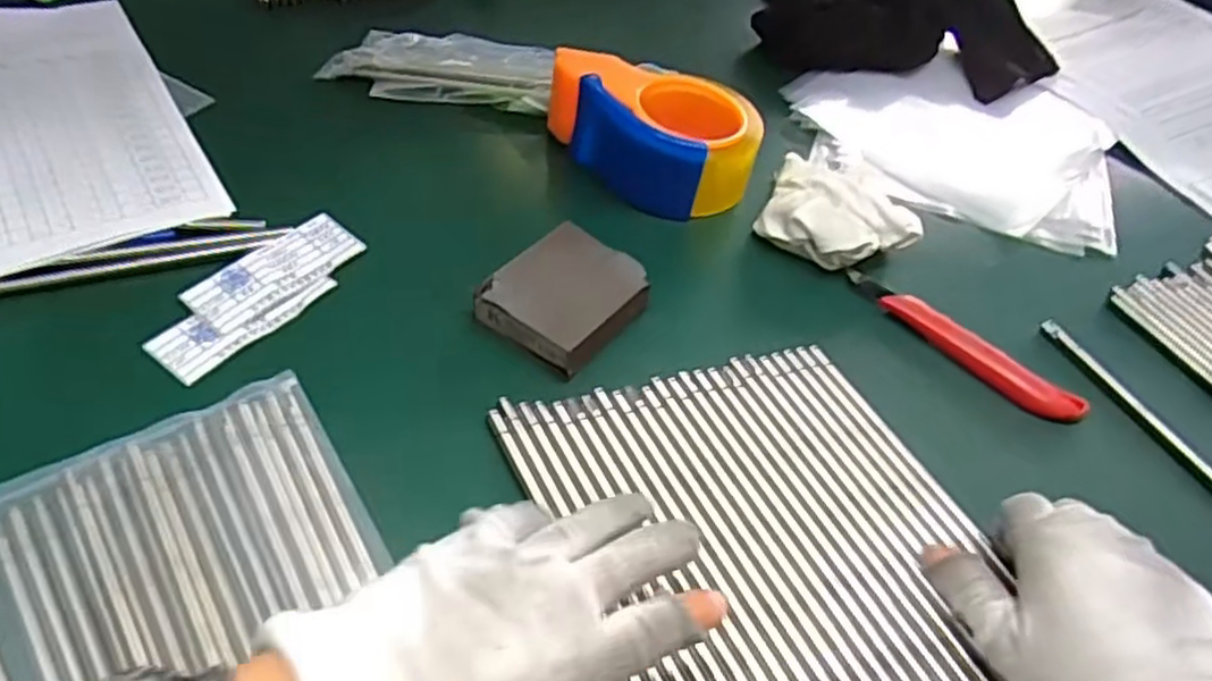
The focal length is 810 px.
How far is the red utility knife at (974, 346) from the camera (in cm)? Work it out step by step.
Edges: (847, 277), (1082, 419)
Physical span parallel to the image plane ≈ 16.1 cm
Span in pixels = √((1082 − 847)² + (419 − 277)²) = 275 px
Depth = focal length × physical span ÷ span in pixels = 810 × 16.1 ÷ 275 = 47.4 cm
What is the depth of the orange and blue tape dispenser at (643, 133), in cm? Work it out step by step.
Edges: (547, 112), (753, 166)
Physical span parallel to the image plane ≈ 14.5 cm
Span in pixels = √((753 − 547)² + (166 − 112)²) = 213 px
Depth = focal length × physical span ÷ span in pixels = 810 × 14.5 ÷ 213 = 55.1 cm
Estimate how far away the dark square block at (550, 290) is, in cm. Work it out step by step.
Edges: (517, 344), (618, 250)
Physical span parallel to the image plane ≈ 7.9 cm
Span in pixels = √((618 − 517)² + (344 − 250)²) = 138 px
Depth = focal length × physical span ÷ span in pixels = 810 × 7.9 ÷ 138 = 46.4 cm
